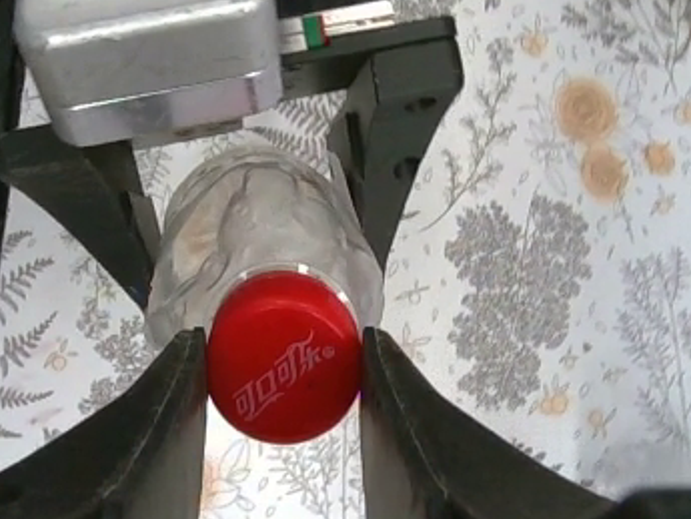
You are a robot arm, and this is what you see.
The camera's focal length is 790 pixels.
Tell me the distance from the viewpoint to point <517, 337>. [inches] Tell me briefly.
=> Roughly 18.5 in.
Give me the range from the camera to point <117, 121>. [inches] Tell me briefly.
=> That's 5.2 in.
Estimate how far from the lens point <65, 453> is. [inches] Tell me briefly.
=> Roughly 3.4 in from the viewpoint.
